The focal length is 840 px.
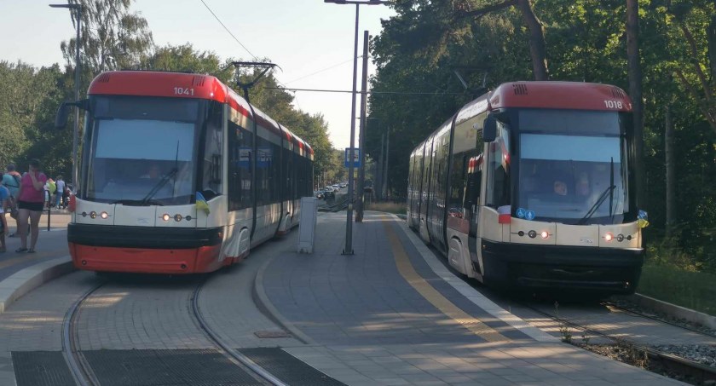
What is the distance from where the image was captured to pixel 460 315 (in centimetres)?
1097

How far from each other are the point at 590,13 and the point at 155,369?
25.7 m

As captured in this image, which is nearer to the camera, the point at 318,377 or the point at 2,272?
the point at 318,377

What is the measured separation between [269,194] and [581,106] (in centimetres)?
921

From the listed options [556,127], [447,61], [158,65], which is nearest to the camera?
[556,127]

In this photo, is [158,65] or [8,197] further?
[158,65]

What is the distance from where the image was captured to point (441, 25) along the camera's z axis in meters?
24.7

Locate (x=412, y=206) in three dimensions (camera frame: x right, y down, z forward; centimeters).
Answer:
(203, 51, 3130)

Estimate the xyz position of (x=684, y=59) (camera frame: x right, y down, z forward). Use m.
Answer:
(12.18, -4.99, 31.16)

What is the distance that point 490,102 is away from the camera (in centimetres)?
1337

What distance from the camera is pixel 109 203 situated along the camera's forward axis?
1268 centimetres

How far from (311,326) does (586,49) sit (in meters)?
23.6

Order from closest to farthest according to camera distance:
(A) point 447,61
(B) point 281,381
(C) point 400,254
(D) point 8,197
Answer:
(B) point 281,381
(D) point 8,197
(C) point 400,254
(A) point 447,61

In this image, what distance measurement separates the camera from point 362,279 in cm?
1496

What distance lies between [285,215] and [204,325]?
45.8 ft

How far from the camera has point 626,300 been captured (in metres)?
13.8

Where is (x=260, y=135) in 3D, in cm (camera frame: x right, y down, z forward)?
(-215, -126, 1839)

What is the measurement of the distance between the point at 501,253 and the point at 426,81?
28.3 metres

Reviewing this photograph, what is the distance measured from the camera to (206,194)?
1309cm

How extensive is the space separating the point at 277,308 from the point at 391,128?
47.6 meters

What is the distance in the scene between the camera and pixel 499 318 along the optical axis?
10711 millimetres

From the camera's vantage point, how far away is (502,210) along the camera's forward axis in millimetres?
12094

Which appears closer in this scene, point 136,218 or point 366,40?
point 136,218
